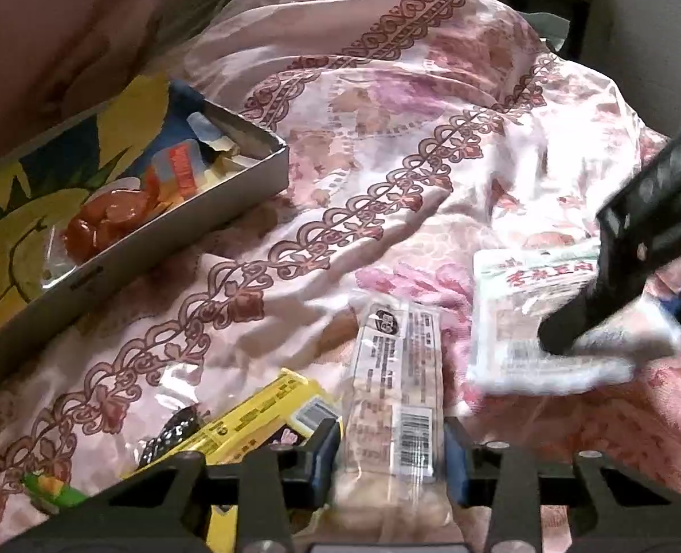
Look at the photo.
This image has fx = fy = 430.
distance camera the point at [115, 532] 6 centimeters
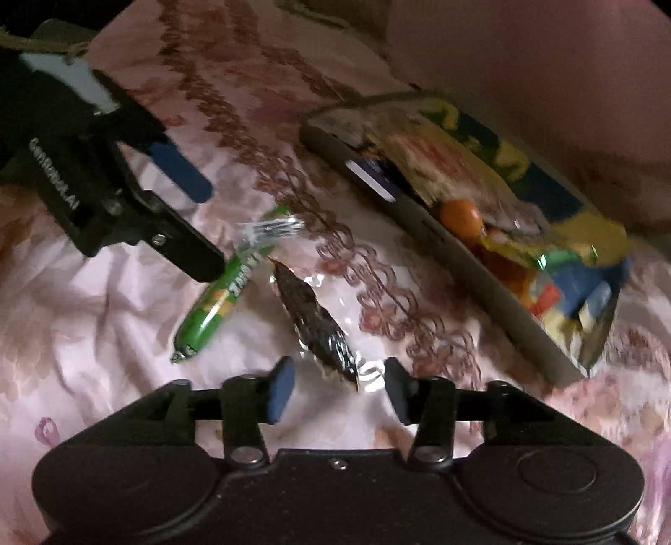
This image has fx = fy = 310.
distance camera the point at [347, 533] 4 centimeters
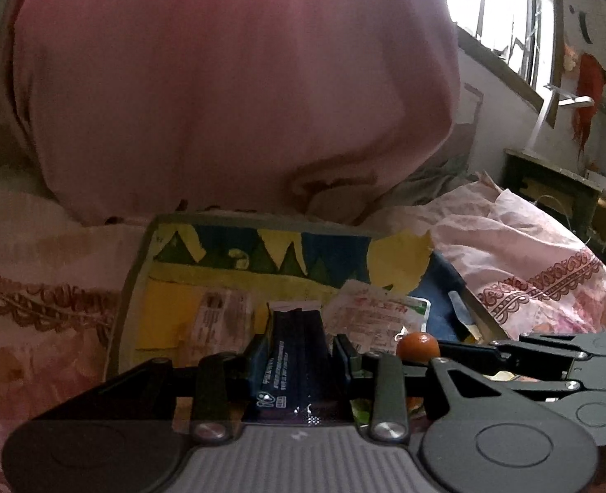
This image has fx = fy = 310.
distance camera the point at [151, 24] 37 centimeters
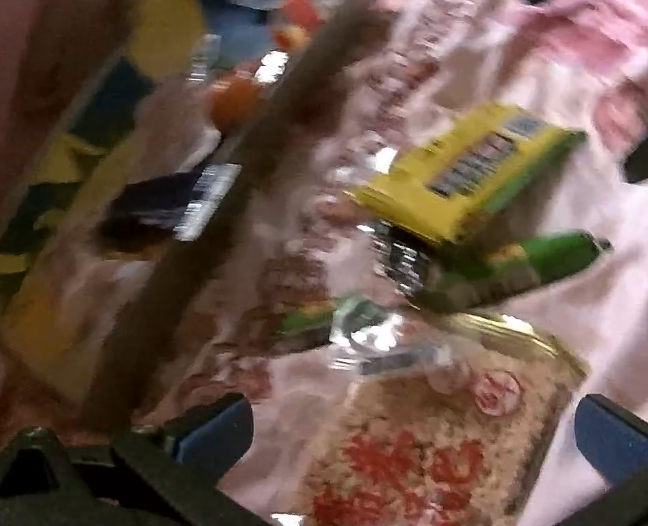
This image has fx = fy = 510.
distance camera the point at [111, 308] 23 centimeters
